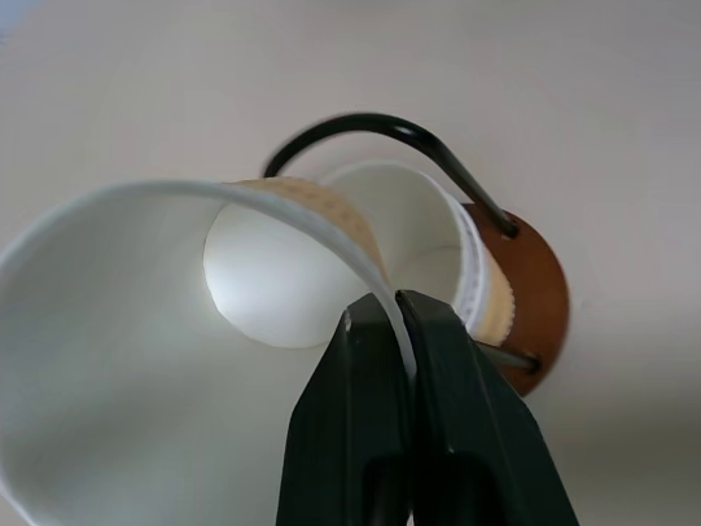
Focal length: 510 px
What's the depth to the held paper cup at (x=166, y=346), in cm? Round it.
12
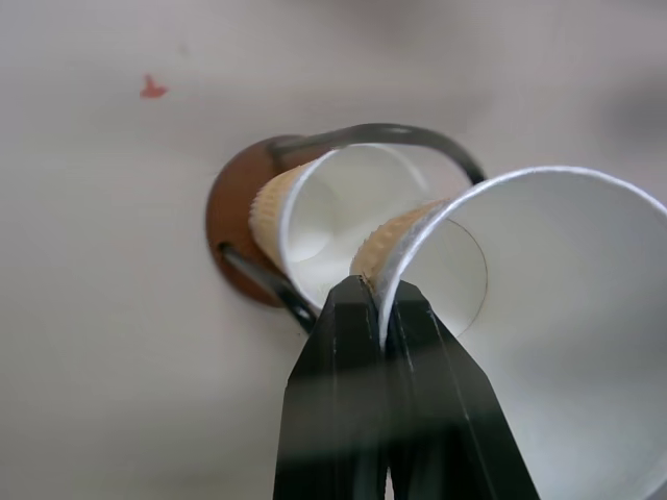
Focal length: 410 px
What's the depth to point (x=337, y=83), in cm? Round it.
26
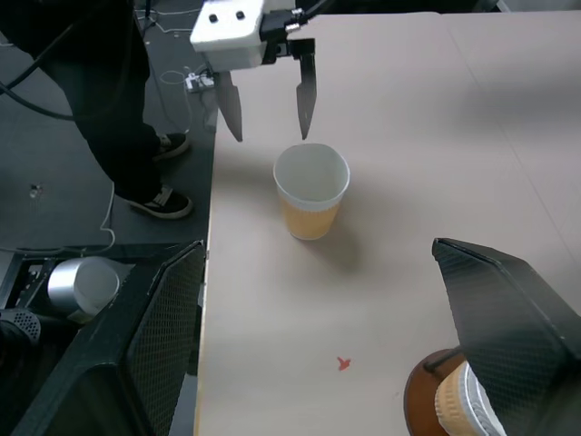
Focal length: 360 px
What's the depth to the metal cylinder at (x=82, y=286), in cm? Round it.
42
